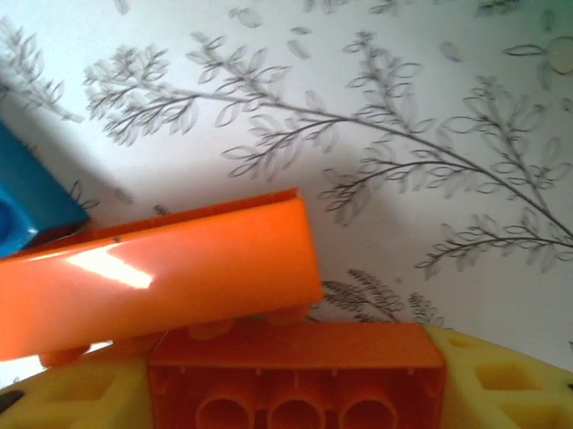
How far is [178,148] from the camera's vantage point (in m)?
0.090

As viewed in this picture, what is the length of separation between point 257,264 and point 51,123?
0.070 meters

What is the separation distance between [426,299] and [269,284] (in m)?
0.052

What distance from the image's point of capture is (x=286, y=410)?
0.253 ft

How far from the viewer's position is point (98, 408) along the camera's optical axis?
0.199 ft

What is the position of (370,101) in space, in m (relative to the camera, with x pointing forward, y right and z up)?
(0.088, 0.020, 0.028)

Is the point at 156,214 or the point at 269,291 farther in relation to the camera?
the point at 156,214

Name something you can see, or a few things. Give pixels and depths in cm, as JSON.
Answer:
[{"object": "red-orange brick", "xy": [295, 357], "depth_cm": 7.6}, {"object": "table", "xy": [431, 108], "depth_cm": 8.8}, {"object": "blue brick", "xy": [27, 210], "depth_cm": 7.7}]

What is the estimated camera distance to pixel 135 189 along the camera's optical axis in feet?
0.302

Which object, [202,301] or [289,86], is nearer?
[202,301]

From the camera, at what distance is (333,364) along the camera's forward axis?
0.074 m

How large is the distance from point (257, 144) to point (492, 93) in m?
0.061

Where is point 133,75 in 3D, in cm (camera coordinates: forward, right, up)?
(8.8, -3.9, 3.5)

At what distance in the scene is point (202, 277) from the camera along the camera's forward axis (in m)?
0.064

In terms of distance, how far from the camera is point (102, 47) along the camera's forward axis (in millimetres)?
87

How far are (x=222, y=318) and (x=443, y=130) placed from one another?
0.229ft

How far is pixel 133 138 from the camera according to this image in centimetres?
9.0
